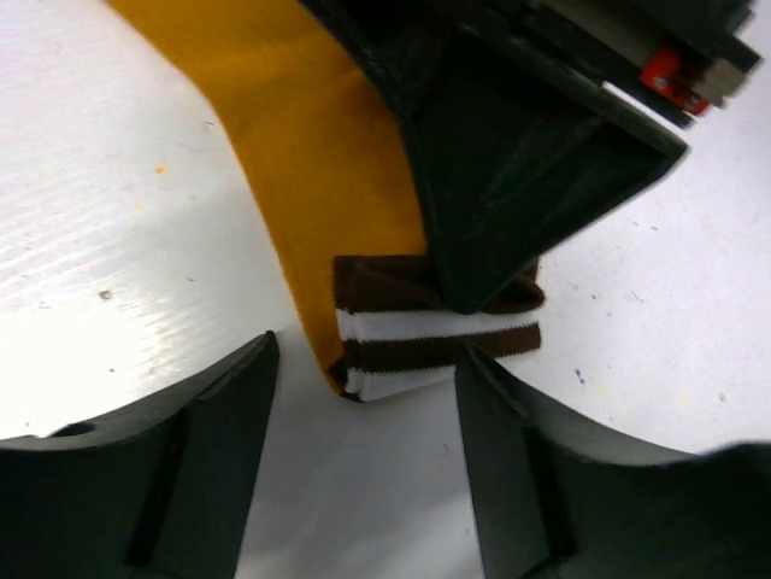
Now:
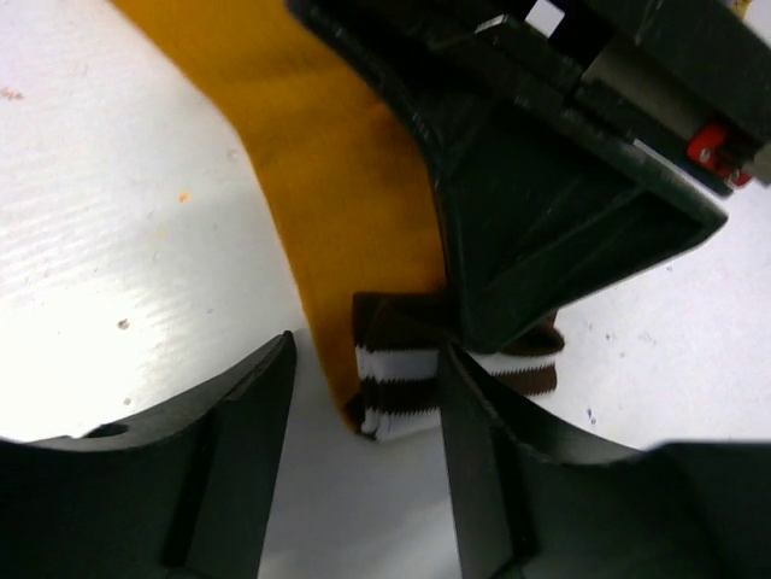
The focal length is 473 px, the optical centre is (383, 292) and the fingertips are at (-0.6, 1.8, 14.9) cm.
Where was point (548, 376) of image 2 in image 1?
[532, 335]
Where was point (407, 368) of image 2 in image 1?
[390, 329]
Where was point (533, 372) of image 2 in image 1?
[516, 330]
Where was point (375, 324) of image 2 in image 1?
[354, 285]
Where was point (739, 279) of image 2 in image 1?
[726, 237]
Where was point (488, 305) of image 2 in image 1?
[463, 257]
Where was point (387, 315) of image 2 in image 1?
[365, 276]
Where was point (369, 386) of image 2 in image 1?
[351, 347]
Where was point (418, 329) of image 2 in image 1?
[398, 290]
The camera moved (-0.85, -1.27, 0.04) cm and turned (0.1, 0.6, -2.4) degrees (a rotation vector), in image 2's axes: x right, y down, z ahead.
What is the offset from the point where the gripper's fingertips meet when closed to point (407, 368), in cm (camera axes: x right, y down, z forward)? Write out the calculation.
In image 1: (390, 329)
Lens distortion: small
Without the rotation = (390, 329) rotated by (-0.1, -0.6, 2.4) degrees = (383, 330)
Shift in y = 330 - 368 = -38 px
Pixels from centre = 330 - 292 = 38 px
Depth = (focal length * move down - pixels from centre * move ahead) / shift = (473 * (-1.27) - 38 * 0.04) / (-38) = (-600.71 - 1.52) / (-38) = -602.23 / (-38) = 15.8 cm
Right of the camera = (x - centre x) * depth / focal length = (407 - 383) * 15.8 / 473 = 0.8 cm
Down from the camera = (y - centre y) * depth / focal length = (368 - 292) * 15.8 / 473 = 2.5 cm
Offset = (right, down, depth) - fingertips = (0.8, 2.5, 15.8) - (-0.6, 1.8, 14.9) = (1.4, 0.7, 0.9) cm
Between the fingers? maybe
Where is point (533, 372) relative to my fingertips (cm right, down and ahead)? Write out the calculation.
In image 1: (516, 330)
Lens distortion: small
Without the rotation = (516, 330) rotated by (-0.1, -0.6, 2.4) degrees = (509, 336)
Shift in y = 336 - 372 = -36 px
Pixels from centre = 336 - 292 = 44 px
Depth = (focal length * move down - pixels from centre * move ahead) / shift = (473 * (-1.27) - 44 * 0.04) / (-36) = (-600.71 - 1.76) / (-36) = -602.47 / (-36) = 16.7 cm
Right of the camera = (x - centre x) * depth / focal length = (533 - 383) * 16.7 / 473 = 5.3 cm
Down from the camera = (y - centre y) * depth / focal length = (372 - 292) * 16.7 / 473 = 2.8 cm
Offset = (right, down, depth) - fingertips = (5.3, 2.8, 16.7) - (-0.6, 1.8, 14.9) = (5.9, 1.0, 1.8) cm
Between the fingers? no
